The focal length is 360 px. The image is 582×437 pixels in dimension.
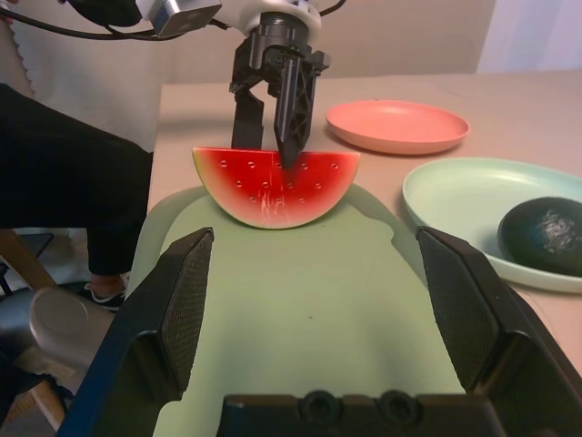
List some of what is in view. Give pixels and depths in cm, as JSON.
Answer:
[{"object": "wedge", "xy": [276, 184], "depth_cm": 27.1}]

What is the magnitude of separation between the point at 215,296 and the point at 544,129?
1.649ft

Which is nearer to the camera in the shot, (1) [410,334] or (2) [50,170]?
(1) [410,334]

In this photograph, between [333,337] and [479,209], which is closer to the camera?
[333,337]

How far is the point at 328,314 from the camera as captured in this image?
20.5cm

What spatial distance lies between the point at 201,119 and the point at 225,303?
1.132 ft

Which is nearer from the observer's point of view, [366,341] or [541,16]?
[366,341]

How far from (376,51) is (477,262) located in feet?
3.346

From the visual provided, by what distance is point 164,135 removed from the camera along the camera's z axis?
0.435m

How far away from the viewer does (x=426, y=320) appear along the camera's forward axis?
203mm

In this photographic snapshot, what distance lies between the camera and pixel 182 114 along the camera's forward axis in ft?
1.658

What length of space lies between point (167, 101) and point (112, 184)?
0.503 feet

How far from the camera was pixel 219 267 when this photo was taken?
23.6 cm

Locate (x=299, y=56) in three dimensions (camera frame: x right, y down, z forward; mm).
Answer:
(11, -126, 280)

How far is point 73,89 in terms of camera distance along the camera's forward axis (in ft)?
2.791

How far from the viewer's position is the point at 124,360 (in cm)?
7.2

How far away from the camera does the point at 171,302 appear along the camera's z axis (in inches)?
3.39

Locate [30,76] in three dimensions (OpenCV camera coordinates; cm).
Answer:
(-58.8, -32.7, 81.5)
